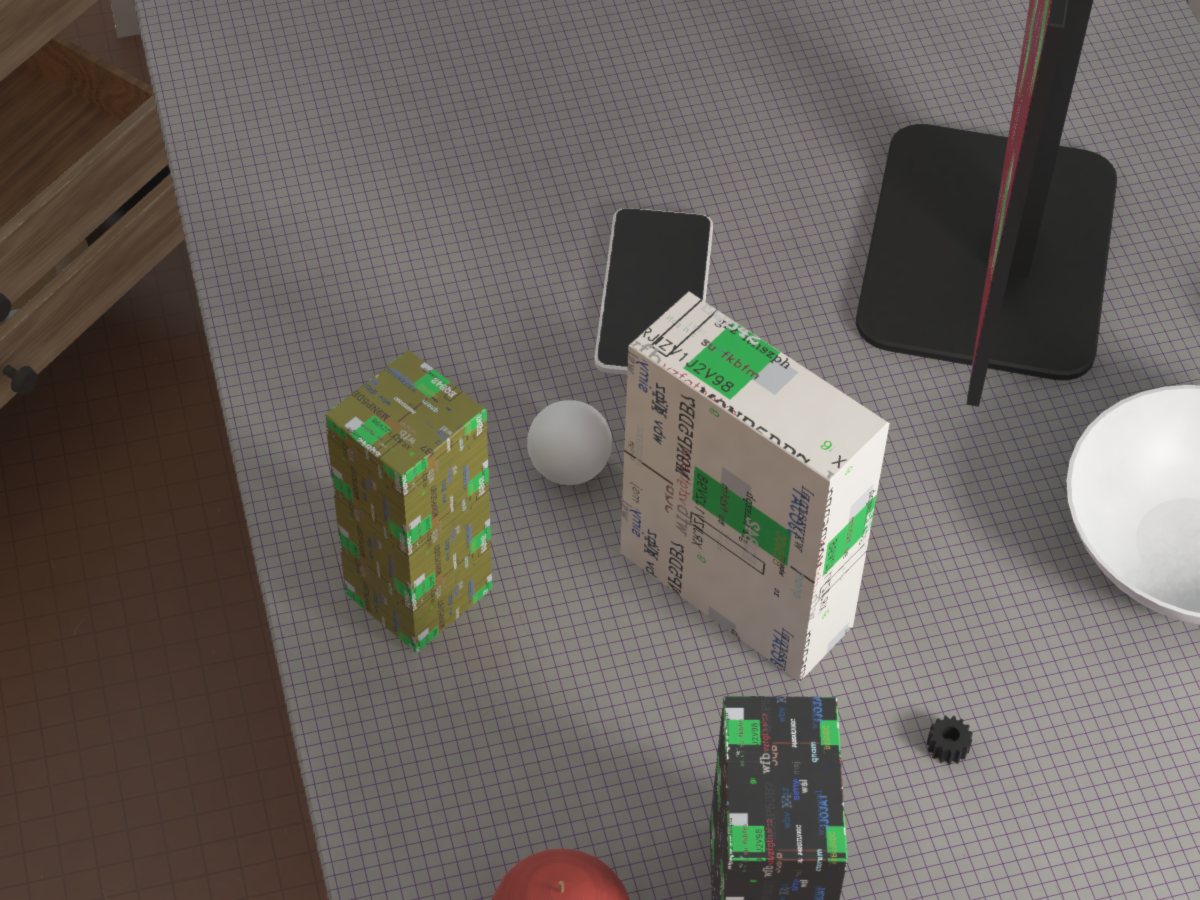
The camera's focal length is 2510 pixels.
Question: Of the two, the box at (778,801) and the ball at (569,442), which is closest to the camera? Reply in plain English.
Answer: the box

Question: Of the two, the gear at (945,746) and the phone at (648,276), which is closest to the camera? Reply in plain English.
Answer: the gear

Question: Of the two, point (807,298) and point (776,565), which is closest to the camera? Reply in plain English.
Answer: point (776,565)

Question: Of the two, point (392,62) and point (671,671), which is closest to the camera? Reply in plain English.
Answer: point (671,671)

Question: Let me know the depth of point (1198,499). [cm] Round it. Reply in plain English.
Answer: Somewhere near 169 centimetres.

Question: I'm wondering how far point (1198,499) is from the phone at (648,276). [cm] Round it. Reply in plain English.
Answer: I get 41 centimetres.

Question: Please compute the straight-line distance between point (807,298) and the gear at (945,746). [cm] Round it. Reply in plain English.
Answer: 38 centimetres

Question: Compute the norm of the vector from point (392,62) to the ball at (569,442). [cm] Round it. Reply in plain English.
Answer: It comes to 43 centimetres.

